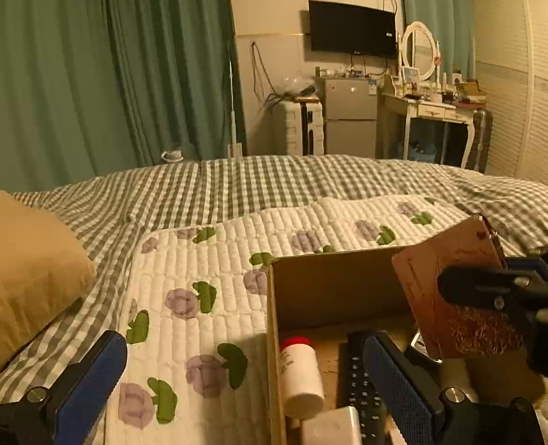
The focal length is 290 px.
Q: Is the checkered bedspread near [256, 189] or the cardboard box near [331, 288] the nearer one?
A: cardboard box
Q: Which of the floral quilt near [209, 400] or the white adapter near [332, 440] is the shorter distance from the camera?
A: white adapter
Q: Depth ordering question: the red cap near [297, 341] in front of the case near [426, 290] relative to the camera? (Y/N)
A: N.
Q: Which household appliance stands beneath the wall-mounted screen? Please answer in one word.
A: Refrigerator
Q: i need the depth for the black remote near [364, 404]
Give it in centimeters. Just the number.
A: 21
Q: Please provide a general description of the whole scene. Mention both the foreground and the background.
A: In a bedroom, an open cardboard box holding a white bottle, a dark device with buttons and other items rests on a bed covered with a floral quilt and checked bedding. A dark gripper holds a flat reddish-brown item over the box. Green curtains, a wall-mounted screen and a white dressing table with a mirror are visible in the background.
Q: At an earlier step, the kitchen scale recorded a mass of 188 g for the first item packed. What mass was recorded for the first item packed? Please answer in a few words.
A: 188 g
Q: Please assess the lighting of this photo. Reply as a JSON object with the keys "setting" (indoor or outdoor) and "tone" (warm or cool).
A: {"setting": "indoor", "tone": "warm"}
